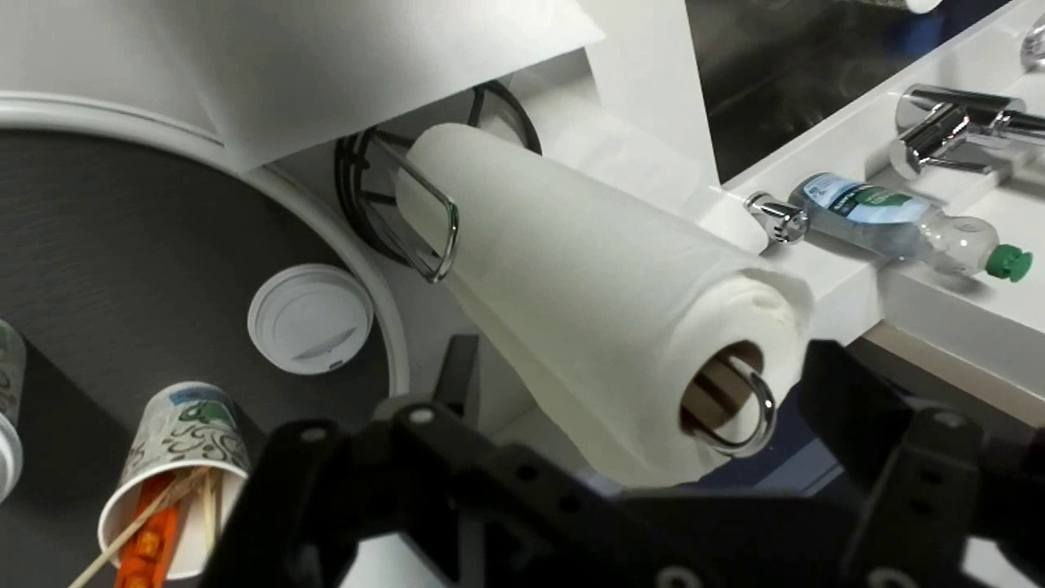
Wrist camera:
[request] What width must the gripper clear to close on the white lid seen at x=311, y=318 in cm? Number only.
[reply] 9.0
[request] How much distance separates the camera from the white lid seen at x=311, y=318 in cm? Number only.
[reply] 45.4
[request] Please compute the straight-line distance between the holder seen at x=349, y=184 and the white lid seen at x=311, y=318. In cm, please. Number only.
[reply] 10.5
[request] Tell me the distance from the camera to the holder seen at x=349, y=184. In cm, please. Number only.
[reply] 44.7
